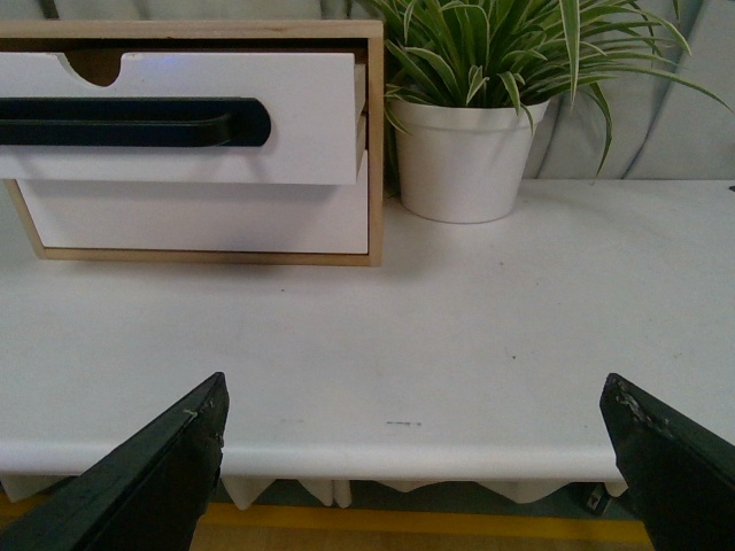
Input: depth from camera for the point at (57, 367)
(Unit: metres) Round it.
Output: Maybe 0.33 metres.
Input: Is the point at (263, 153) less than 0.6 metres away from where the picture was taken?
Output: yes
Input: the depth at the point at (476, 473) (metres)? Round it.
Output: Looks like 0.26 metres.
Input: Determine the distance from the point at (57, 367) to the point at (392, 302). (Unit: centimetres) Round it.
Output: Approximately 26 centimetres.
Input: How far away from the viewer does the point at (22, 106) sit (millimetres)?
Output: Its depth is about 284 millimetres.
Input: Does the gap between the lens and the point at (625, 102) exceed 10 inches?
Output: yes
